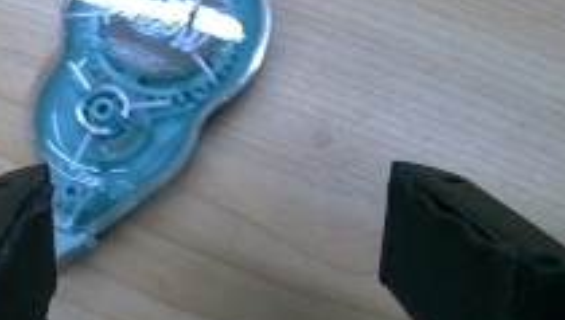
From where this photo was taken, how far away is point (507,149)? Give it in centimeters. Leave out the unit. 15.1
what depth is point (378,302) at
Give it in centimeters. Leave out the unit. 13.8
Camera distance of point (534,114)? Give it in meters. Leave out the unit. 0.155
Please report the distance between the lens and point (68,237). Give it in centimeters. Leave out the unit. 12.4
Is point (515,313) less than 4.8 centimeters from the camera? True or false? False.
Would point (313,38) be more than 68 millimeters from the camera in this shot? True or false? True.
